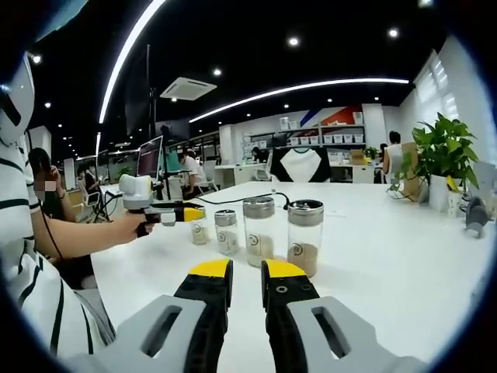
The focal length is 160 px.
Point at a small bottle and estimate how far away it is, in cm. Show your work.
Location: (225, 217)
Opposite edges: (217, 233), (237, 231)
Size in pixels = √((237 − 217)² + (233 − 231)²) = 20 px
True size ≈ 4.1 cm
Depth = focal length × true size / size in pixels = 160 × 4.1 / 20 = 32.8 cm
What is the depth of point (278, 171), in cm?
124.9
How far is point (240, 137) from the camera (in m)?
5.922
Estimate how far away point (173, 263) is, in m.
0.289
